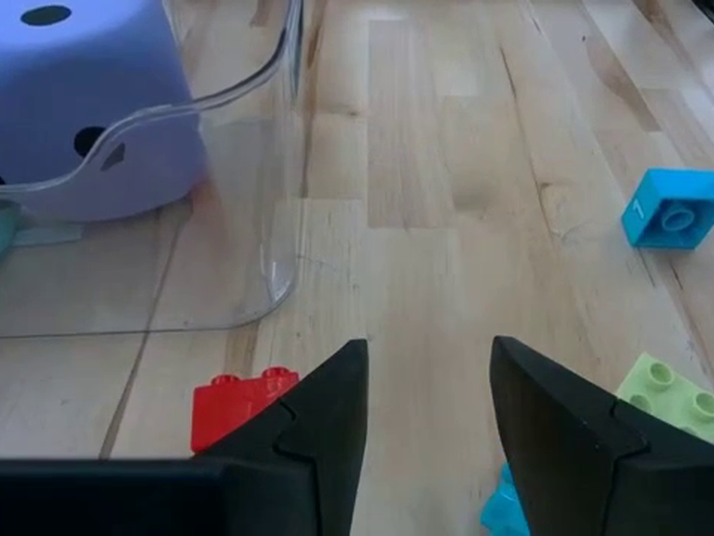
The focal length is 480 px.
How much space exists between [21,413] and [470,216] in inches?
7.89

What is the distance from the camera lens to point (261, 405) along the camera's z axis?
5.70 inches

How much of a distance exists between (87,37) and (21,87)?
1.14 inches

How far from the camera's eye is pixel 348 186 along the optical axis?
25.0 centimetres

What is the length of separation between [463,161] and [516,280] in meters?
0.083

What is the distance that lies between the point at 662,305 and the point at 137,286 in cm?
22.6

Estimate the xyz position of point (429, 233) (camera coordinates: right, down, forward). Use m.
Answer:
(0.035, -0.017, 0.228)

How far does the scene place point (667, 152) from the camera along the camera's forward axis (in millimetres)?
264

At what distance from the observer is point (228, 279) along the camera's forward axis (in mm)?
214

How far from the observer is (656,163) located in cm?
25.7

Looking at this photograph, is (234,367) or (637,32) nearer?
(234,367)

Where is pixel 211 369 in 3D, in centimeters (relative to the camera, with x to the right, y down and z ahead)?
(-5.5, 3.9, 18.7)

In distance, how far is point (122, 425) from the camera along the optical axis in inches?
6.88

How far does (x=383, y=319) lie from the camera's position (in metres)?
0.199

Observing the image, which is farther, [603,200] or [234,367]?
[603,200]

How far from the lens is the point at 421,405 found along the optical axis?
17.5cm

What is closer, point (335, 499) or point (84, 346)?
point (335, 499)
